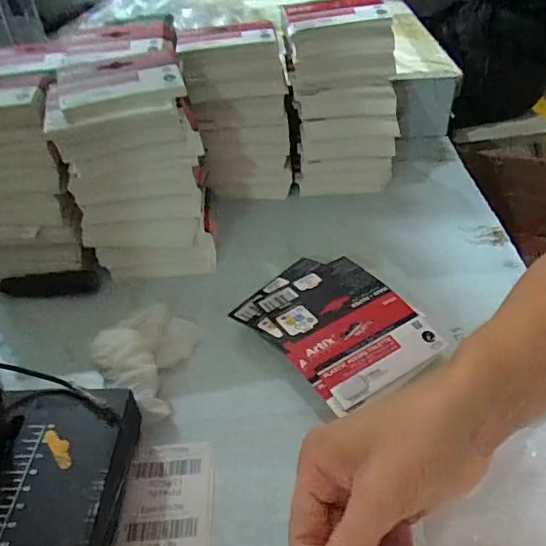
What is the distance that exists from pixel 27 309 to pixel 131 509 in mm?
229

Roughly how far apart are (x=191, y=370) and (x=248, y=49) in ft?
1.04

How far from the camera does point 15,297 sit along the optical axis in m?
0.47

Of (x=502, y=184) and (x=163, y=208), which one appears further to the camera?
(x=502, y=184)

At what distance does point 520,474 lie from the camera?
260mm

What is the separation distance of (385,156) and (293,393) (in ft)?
1.00

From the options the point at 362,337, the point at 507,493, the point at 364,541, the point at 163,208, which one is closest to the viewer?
the point at 364,541

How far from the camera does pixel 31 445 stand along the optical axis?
0.30 metres

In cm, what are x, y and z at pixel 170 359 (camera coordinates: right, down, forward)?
(-8.2, 7.0, 40.0)

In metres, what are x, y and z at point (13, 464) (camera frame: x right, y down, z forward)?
(-0.154, 0.114, 0.295)

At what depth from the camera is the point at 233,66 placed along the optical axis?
497 millimetres

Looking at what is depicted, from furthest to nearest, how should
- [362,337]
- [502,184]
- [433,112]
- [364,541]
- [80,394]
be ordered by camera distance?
[502,184], [433,112], [362,337], [80,394], [364,541]

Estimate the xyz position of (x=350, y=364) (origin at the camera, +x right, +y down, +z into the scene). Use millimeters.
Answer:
(57, 67, 364)

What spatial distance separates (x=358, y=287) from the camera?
0.42 meters

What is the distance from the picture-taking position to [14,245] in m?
0.46

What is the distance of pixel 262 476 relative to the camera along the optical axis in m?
0.33

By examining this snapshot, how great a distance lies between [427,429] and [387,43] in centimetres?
41.2

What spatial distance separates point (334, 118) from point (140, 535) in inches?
16.65

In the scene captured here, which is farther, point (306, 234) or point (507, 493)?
point (306, 234)

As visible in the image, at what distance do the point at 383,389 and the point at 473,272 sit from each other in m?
0.19

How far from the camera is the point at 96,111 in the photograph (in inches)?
15.42

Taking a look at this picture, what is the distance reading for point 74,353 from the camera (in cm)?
41.1

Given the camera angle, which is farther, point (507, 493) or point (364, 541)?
point (507, 493)
